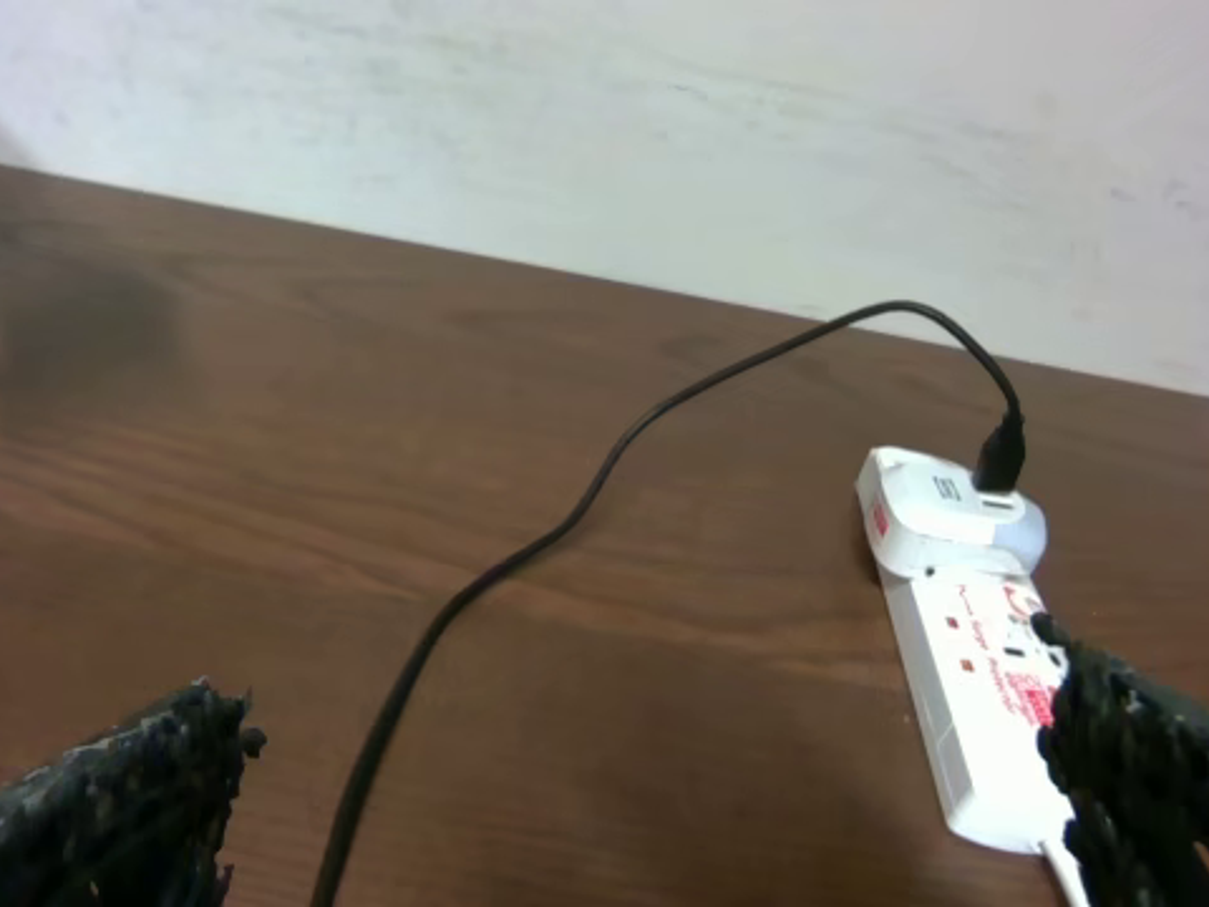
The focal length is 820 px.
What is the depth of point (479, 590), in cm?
33.4
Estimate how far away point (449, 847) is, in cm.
24.5
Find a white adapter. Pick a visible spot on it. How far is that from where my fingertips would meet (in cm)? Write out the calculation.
Where the fingertips would meet: pixel (618, 750), depth: about 9.5 cm
White adapter: pixel (955, 537), depth: about 33.0 cm
Ahead = object depth - fingertip depth = 33.0 - 9.5 = 23.5 cm
Right of the fingertips: about 13.6 cm
Down from the fingertips: about 0.1 cm
Distance = sqrt(ahead^2 + right^2 + down^2) = sqrt(23.5^2 + 13.6^2 + 0.1^2) = 27.2 cm
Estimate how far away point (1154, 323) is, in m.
0.594
